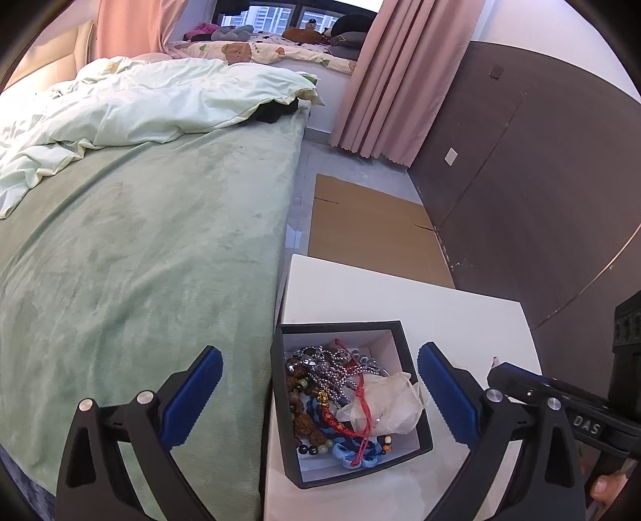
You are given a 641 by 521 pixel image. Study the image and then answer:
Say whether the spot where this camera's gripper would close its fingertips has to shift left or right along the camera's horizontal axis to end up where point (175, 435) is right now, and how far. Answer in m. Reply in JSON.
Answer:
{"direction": "left", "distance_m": 0.049}

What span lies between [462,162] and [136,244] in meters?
1.395

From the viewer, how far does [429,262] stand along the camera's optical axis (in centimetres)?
109.4

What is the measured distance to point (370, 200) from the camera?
1269 mm

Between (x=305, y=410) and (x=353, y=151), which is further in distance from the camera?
(x=353, y=151)

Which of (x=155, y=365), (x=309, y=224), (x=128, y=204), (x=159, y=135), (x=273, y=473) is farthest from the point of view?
(x=309, y=224)

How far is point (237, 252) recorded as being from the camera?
0.279m

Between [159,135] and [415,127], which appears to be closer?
[159,135]

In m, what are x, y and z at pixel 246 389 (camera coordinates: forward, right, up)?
(0.195, -0.066, -0.102)

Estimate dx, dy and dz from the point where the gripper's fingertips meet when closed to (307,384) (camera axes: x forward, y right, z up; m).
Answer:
(0.054, -0.010, -0.054)

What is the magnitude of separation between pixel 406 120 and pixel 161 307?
1668 mm

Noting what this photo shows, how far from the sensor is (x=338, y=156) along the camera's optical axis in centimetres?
152.7

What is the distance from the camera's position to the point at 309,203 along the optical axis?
112.4 cm

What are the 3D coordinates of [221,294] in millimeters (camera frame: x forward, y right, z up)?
(242, -103, -21)

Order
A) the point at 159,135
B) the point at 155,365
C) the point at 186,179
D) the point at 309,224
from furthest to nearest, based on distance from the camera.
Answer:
1. the point at 309,224
2. the point at 159,135
3. the point at 186,179
4. the point at 155,365

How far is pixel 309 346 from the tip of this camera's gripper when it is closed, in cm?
7.9

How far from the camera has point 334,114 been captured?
4.591ft

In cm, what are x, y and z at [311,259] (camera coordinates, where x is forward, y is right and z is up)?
(30.0, -1.1, 1.9)

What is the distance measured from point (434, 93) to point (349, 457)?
1.748 m

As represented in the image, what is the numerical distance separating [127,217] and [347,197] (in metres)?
1.103

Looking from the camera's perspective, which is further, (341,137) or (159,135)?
(341,137)

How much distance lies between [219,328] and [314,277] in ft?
0.399

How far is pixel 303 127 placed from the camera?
2.138 ft

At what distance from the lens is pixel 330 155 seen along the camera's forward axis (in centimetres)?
150.3

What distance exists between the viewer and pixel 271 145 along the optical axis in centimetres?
48.1

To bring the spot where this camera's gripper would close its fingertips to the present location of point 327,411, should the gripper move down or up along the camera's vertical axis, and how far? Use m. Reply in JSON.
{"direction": "down", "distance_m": 0.068}

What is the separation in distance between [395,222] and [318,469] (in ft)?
3.951
